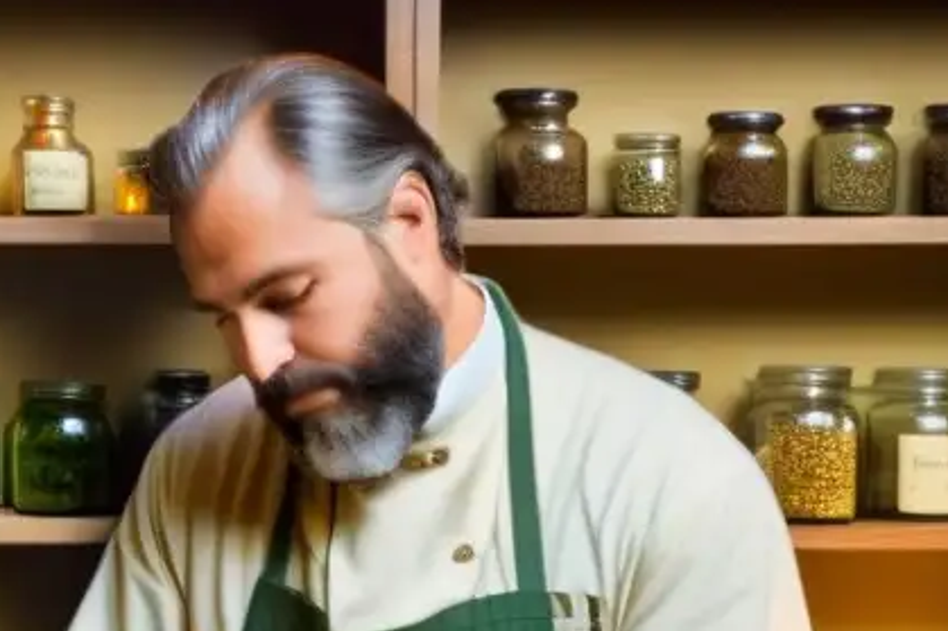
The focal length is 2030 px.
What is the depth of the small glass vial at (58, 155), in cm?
226.4
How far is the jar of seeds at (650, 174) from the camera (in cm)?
228.7
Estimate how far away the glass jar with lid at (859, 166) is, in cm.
226.6
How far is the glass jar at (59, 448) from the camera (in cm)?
229.3
